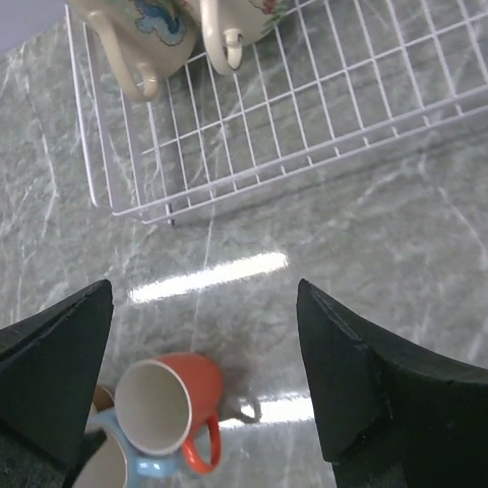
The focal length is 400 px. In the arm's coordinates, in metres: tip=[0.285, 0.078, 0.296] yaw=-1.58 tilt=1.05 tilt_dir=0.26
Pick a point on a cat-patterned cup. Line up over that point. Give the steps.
Cat-patterned cup: pixel (234, 24)
Where the gripper would land: (330, 289)
Gap right in the picture: about -0.069 m
Gap up in the picture: about 0.255 m
Picture right, in the arm's axes = (cos(yaw), sin(yaw)) = (cos(-1.58), sin(-1.58)) = (-0.009, -1.000)
Picture up, in the arm's axes = (-sin(yaw), cos(yaw)) = (1.000, -0.009)
Move = gap right * picture right + gap up * picture up = -0.069 * (-0.009, -1.000) + 0.255 * (1.000, -0.009) = (0.256, 0.067) m
New position = tip + move = (0.285, 0.078) + (0.256, 0.067) = (0.541, 0.145) m
Length of the move = sqrt(0.256^2 + 0.067^2) = 0.265 m
Lined up before moving (within 0.02 m)? 0.265 >= 0.02, so no
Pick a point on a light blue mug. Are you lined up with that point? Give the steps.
Light blue mug: pixel (117, 467)
Where the gripper would land: (330, 289)
Gap right in the picture: about -0.175 m
Gap up in the picture: about -0.165 m
Picture right, in the arm's axes = (cos(yaw), sin(yaw)) = (cos(-1.58), sin(-1.58)) = (-0.009, -1.000)
Picture up, in the arm's axes = (-sin(yaw), cos(yaw)) = (1.000, -0.009)
Move = gap right * picture right + gap up * picture up = -0.175 * (-0.009, -1.000) + (-0.165) * (1.000, -0.009) = (-0.163, 0.176) m
New position = tip + move = (0.285, 0.078) + (-0.163, 0.176) = (0.122, 0.254) m
Length of the move = sqrt((-0.163)^2 + 0.176^2) = 0.240 m
Lined up (within 0.02 m)? 0.240 >= 0.02, so no
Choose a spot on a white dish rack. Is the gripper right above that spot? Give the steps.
White dish rack: pixel (219, 137)
Where the gripper would land: (330, 289)
Gap right in the picture: about -0.122 m
Gap up in the picture: about 0.177 m
Picture right, in the arm's axes = (cos(yaw), sin(yaw)) = (cos(-1.58), sin(-1.58)) = (-0.009, -1.000)
Picture up, in the arm's axes = (-sin(yaw), cos(yaw)) = (1.000, -0.009)
Move = gap right * picture right + gap up * picture up = -0.122 * (-0.009, -1.000) + 0.177 * (1.000, -0.009) = (0.178, 0.120) m
New position = tip + move = (0.285, 0.078) + (0.178, 0.120) = (0.463, 0.198) m
Length of the move = sqrt(0.178^2 + 0.120^2) = 0.215 m
Lined up (within 0.02 m)? 0.215 >= 0.02, so no
